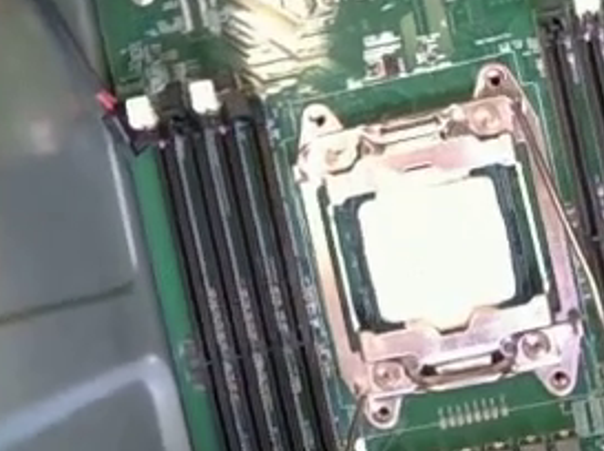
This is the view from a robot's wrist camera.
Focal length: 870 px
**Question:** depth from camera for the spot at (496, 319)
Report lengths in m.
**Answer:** 0.258 metres.

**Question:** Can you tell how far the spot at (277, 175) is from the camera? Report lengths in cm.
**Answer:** 28.0 centimetres.

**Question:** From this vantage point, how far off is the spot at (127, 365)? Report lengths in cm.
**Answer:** 26.7 centimetres.

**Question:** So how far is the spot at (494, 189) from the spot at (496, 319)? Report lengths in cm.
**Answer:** 3.9 centimetres.

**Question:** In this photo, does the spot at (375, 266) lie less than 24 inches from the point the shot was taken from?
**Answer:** Yes.

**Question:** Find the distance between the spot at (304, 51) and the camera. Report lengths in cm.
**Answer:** 27.7 centimetres.

